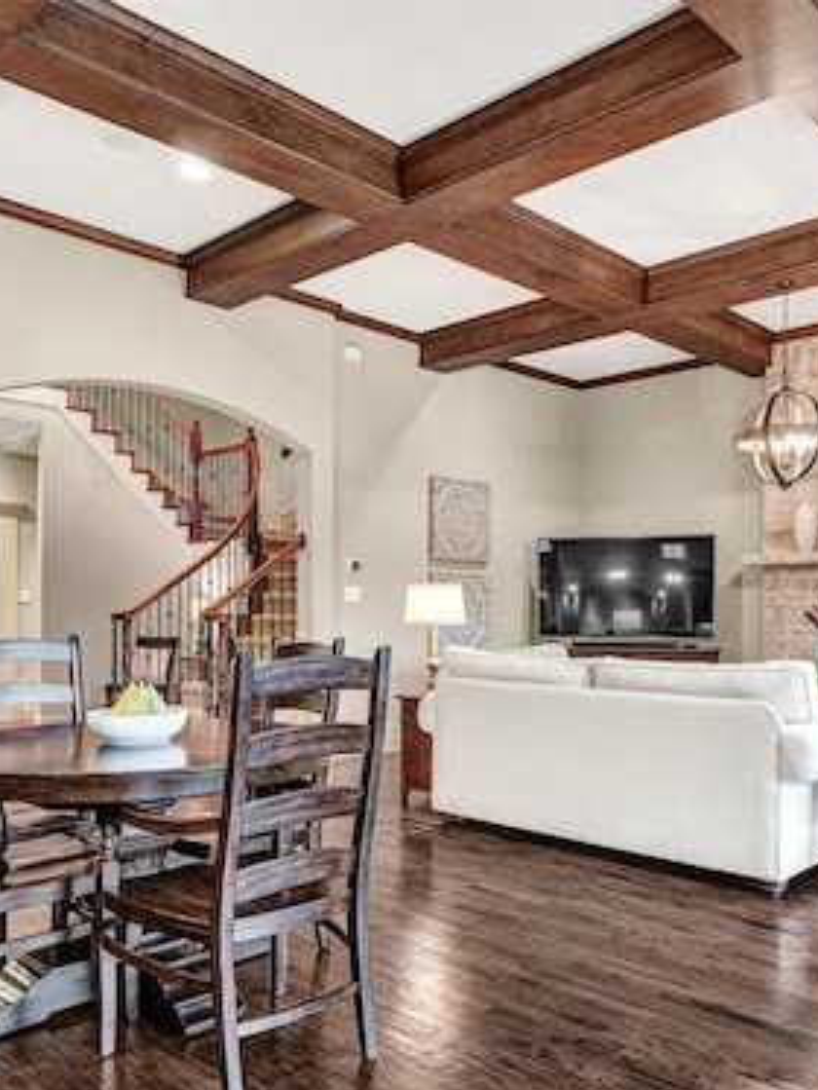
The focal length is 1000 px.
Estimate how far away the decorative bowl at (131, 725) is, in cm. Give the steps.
Opposite edges: (85, 724), (187, 722)
Actual span ≈ 27.3 cm
Apparent span = √((187 − 85)² + (724 − 722)²) = 102 px
Distance from the camera = focal length × actual span ÷ apparent span = 1000 × 27.3 ÷ 102 = 267.6 cm
